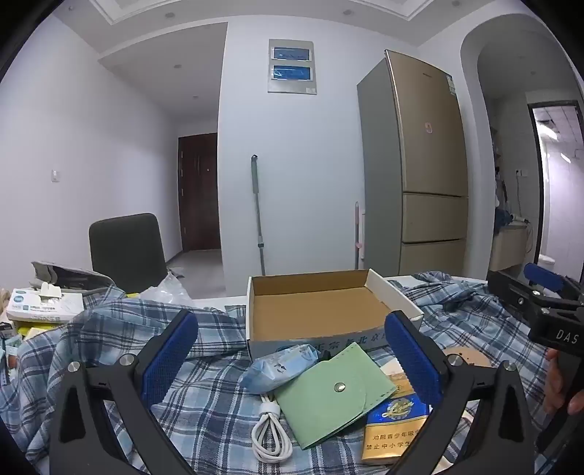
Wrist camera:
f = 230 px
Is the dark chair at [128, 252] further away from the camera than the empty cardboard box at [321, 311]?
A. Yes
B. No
A
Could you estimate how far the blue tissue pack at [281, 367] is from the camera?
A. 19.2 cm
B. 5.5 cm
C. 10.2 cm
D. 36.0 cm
A
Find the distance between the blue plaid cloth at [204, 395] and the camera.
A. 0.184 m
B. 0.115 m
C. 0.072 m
A
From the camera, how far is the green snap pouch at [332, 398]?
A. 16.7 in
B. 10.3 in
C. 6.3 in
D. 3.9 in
C
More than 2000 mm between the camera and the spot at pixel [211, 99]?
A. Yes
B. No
A
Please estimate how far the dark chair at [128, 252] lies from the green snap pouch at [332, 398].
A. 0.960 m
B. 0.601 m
A
